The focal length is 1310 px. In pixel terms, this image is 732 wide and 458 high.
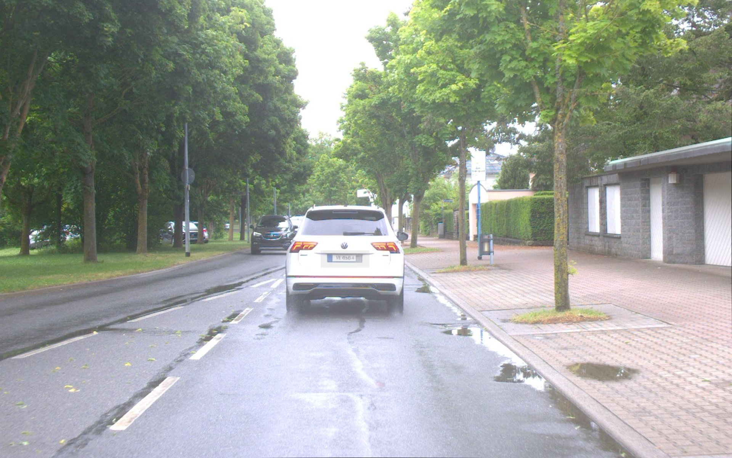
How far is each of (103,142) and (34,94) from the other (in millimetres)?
10437

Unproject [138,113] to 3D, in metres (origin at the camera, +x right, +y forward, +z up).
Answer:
(-7.66, 44.43, 3.73)

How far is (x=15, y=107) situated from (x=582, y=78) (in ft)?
49.8

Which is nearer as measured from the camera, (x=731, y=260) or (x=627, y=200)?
(x=731, y=260)

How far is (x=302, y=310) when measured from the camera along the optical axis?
19.1m

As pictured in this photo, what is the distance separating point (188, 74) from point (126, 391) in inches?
1032

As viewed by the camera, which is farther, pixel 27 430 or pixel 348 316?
pixel 348 316

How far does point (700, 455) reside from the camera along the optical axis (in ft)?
26.7

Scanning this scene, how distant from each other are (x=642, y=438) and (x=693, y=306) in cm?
1029

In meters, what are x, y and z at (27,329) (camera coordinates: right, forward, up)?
(-4.28, 16.65, -1.34)

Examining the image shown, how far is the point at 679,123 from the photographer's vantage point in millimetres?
38571

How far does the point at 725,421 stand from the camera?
925 centimetres

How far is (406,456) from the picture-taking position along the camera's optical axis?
825cm

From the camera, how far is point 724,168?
28786mm

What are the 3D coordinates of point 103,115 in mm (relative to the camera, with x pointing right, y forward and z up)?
(-7659, 38391, 3161)

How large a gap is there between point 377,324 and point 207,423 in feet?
26.8

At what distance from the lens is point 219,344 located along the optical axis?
1513 cm

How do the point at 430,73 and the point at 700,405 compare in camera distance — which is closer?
the point at 700,405

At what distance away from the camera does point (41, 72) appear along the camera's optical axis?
93.9 feet

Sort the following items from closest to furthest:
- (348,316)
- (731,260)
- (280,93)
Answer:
(348,316) < (731,260) < (280,93)

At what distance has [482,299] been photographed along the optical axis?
22.8 metres

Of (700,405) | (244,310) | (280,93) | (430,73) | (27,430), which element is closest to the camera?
(27,430)

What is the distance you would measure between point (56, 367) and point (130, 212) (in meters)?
47.4
